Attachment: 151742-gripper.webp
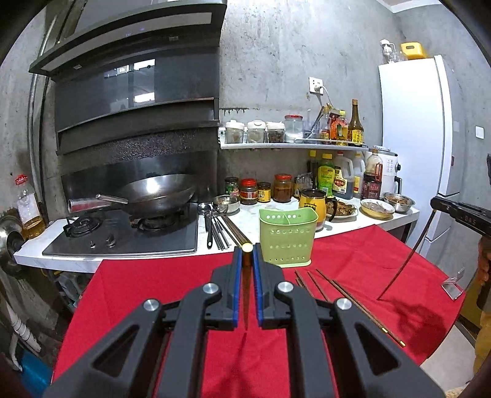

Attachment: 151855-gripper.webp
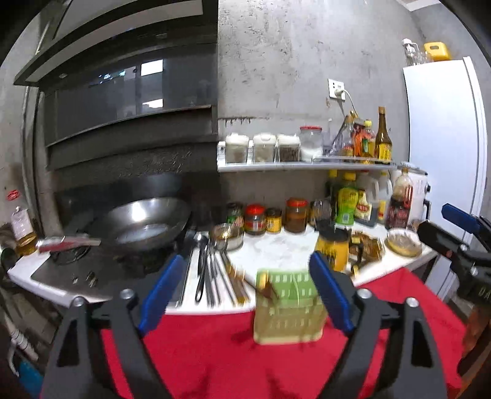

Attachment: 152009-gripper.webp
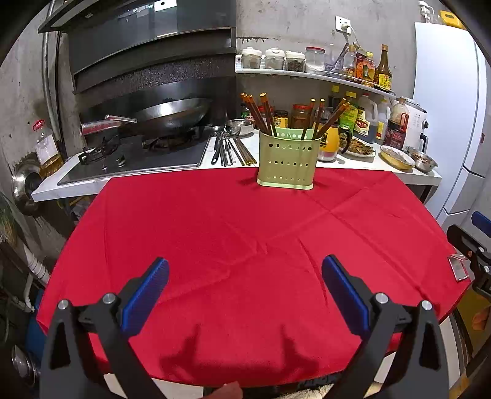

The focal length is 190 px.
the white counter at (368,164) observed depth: 58 cm
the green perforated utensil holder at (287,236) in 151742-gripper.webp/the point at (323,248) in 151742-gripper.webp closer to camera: the green perforated utensil holder at (287,236) in 151742-gripper.webp
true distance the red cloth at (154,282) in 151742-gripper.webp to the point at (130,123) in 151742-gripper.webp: 69 cm
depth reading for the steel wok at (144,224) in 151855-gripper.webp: 64 cm
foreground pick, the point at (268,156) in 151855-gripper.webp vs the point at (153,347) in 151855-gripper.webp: the point at (153,347) in 151855-gripper.webp
